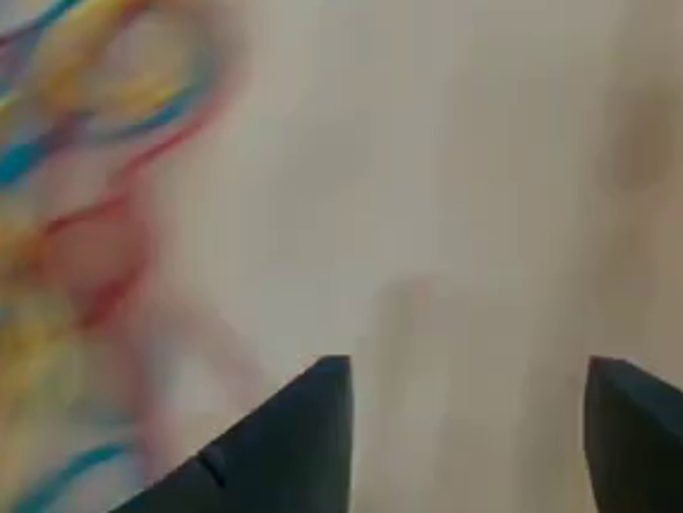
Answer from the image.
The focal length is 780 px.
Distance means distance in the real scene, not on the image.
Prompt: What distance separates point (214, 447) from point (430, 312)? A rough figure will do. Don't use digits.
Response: twelve centimetres

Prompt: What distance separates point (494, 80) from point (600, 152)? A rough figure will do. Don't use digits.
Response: three centimetres

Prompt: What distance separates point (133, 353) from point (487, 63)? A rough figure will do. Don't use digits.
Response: twelve centimetres

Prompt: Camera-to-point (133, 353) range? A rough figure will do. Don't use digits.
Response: twenty centimetres

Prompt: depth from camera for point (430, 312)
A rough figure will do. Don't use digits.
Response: nineteen centimetres

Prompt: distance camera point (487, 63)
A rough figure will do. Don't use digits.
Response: twenty-one centimetres

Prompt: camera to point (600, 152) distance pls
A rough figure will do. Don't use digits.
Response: twenty centimetres

